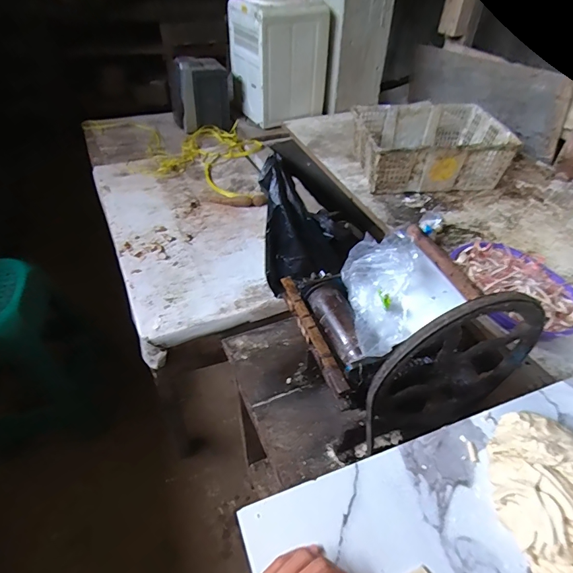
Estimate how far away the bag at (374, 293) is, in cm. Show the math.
Opposite edges: (388, 235), (377, 356)
True span ~ 18.0 cm
Span in pixels = sqrt((388 - 377)**2 + (356 - 235)**2) = 121 px
Focal length ~ 400 px
Distance = focal length * true span / span in pixels = 400 * 18.0 / 121 = 59.5 cm
